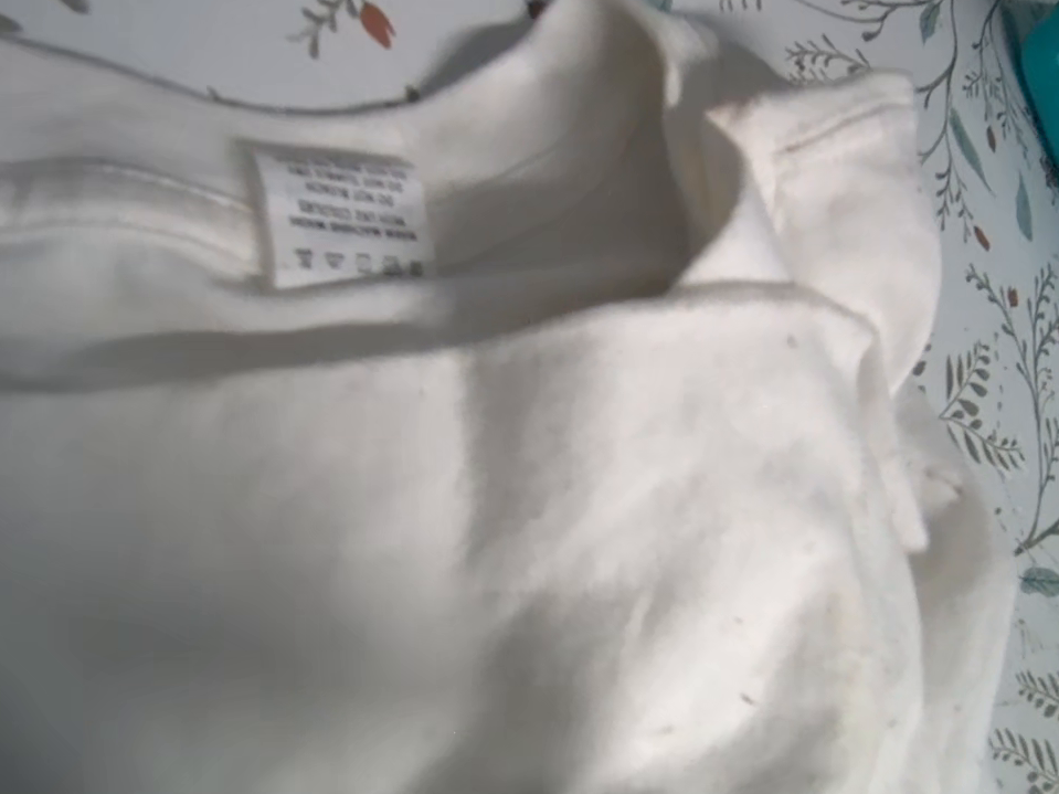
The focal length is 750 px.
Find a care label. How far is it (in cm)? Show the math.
Location: (341, 200)
Edges: (339, 152), (351, 280)
Size in pixels = sqrt((351 - 339)**2 + (280 - 152)**2) = 129 px
Physical size ~ 2.2 cm
Depth = focal length * physical size / size in pixels = 750 * 2.2 / 129 = 12.8 cm
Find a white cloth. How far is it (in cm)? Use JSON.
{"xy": [10, 568], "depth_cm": 8.6}
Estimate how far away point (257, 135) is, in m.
0.119
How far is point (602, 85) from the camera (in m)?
0.146
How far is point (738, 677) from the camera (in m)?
0.107
